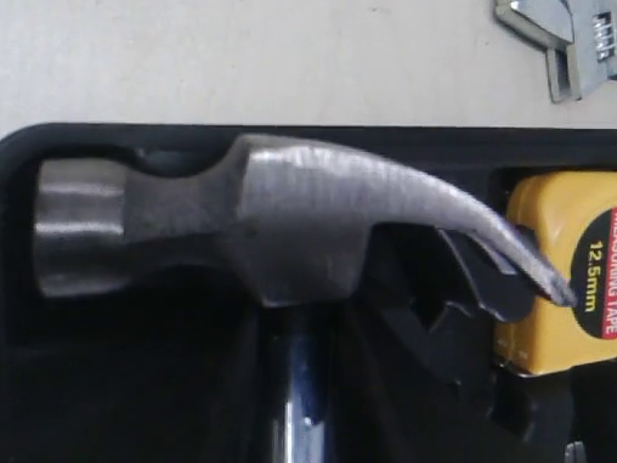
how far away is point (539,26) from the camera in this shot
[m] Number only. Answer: 0.201
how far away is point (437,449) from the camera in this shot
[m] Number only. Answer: 0.068
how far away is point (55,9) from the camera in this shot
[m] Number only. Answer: 0.129
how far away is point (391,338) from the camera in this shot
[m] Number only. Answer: 0.099
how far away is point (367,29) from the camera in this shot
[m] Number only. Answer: 0.174
